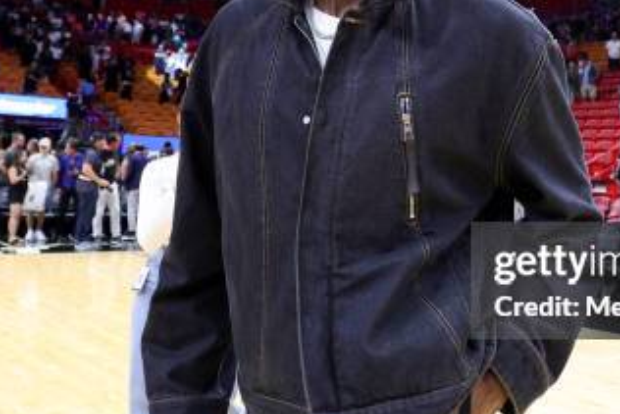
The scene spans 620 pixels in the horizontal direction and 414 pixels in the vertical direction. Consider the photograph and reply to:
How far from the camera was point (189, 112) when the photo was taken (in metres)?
1.35

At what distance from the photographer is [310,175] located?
3.61 ft

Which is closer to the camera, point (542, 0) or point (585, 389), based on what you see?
point (585, 389)

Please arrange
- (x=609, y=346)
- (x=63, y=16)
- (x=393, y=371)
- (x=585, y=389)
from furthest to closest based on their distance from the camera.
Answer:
(x=63, y=16) > (x=609, y=346) > (x=585, y=389) > (x=393, y=371)

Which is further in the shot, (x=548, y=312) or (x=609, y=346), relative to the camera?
(x=609, y=346)

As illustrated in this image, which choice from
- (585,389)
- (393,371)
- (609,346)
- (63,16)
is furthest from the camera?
(63,16)

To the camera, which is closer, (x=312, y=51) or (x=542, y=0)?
(x=312, y=51)

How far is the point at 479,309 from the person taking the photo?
1111 millimetres

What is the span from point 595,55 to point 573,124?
76.1 ft

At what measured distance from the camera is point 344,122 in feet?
3.57

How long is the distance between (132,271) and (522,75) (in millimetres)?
9820

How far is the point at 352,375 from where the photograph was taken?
1.06 metres

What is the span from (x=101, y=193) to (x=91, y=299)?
20.0 feet

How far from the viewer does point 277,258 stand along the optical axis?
1.13 m

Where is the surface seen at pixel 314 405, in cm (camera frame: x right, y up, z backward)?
(1, -26, -108)

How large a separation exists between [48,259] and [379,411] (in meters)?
11.1

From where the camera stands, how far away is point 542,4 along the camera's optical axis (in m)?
28.8

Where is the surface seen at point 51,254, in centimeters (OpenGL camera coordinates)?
(-379, -68, -1226)

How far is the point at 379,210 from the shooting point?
107 cm

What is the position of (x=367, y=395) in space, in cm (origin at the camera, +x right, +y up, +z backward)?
(8, -24, -106)

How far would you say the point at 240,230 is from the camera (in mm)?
1188

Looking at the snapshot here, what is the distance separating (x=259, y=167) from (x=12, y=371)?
481 centimetres

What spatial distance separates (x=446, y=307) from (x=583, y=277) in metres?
0.24
